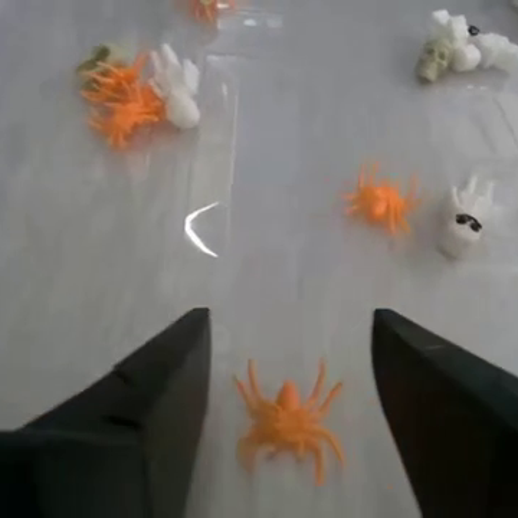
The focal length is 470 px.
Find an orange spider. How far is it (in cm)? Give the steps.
Position in the image: (377, 200)
Endpoints: (357, 186), (411, 209)
Span in pixels = √((411 − 357)² + (209 − 186)²) = 59 px
Physical span ≈ 2.2 cm
Distance from the camera = focal length × physical span / span in pixels = 470 × 2.2 / 59 = 17.5 cm
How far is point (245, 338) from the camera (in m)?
0.14
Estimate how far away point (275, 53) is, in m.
0.23
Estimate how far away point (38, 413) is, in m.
0.12
